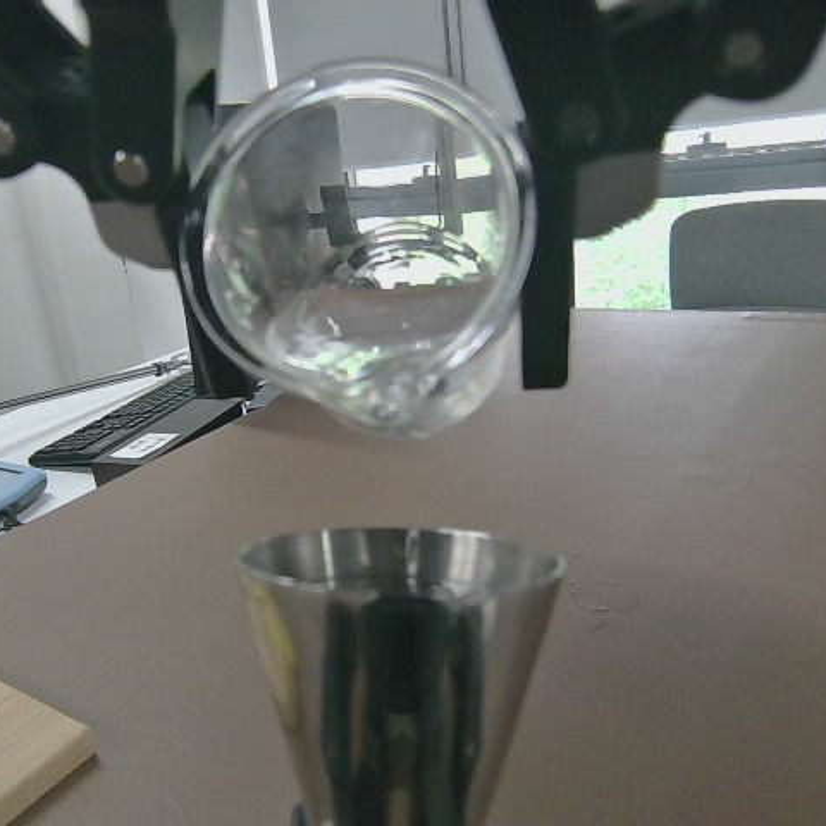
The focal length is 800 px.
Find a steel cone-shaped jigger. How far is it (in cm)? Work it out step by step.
Position in the image: (398, 635)
Edges: (269, 677), (527, 677)
Span in the image = 527 - 269 = 258 px
Physical span ~ 3.4 cm
Depth = focal length * physical span / span in the image = 800 * 3.4 / 258 = 10.5 cm
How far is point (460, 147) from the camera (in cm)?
14.2
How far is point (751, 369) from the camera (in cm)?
86.5
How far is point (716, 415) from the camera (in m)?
0.751
